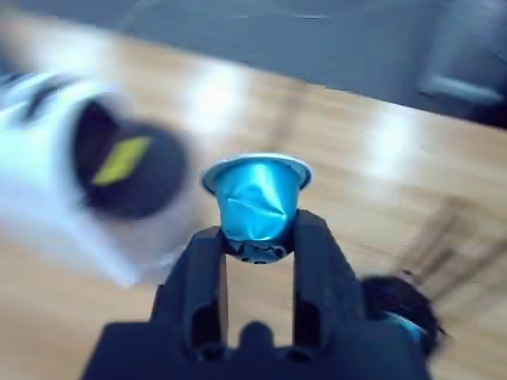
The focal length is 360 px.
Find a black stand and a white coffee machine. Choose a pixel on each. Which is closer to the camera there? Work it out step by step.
Black stand: at (401, 304), depth ≈ 39.0 cm
White coffee machine: at (11, 172), depth ≈ 24.4 cm
Comparison: 24.4 < 39.0
Closer to the camera: white coffee machine
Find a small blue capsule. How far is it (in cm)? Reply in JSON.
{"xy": [257, 208], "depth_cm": 10.4}
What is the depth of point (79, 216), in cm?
27.0
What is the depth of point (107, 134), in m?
0.295
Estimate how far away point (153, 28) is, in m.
1.900
